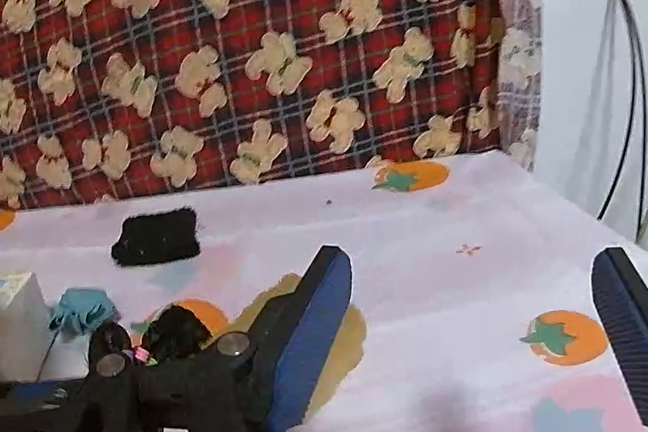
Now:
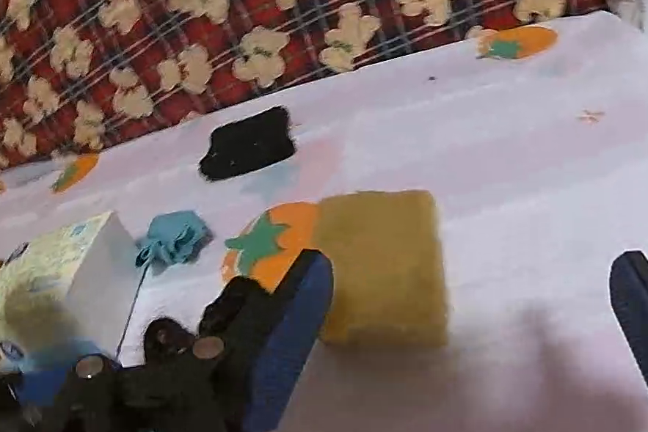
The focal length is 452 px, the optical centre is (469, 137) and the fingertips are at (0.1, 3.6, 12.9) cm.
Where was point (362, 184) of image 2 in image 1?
[257, 292]
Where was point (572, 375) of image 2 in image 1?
out of view
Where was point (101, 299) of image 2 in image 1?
[15, 354]
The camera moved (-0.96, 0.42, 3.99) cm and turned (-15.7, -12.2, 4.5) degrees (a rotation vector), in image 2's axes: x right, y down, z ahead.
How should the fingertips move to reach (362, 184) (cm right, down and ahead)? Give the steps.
Match in image 1: (257, 292)
Lens distortion: too large to triangulate
Depth ≈ 30.4 cm
Right of the camera = (x - centre x) * depth / focal length = (362 - 469) * 30.4 / 452 = -7.2 cm
Down from the camera = (y - centre y) * depth / focal length = (184 - 137) * 30.4 / 452 = 3.2 cm
Offset = (right, down, depth) - fingertips = (-7.2, 3.2, 30.4) - (0.1, 3.6, 12.9) = (-7.3, -0.4, 17.5) cm
Would the fingertips close on that exact spot? no
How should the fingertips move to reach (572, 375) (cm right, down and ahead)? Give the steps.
Match in image 1: out of view, so can't triangulate
Depth ≈ 15.8 cm
Right of the camera ≈ 4.1 cm
Down from the camera ≈ 9.4 cm
Offset = (right, down, depth) - fingertips = (4.1, 9.4, 15.8) - (0.1, 3.6, 12.9) = (4.0, 5.8, 2.9) cm
Would the fingertips close on that exact spot? no
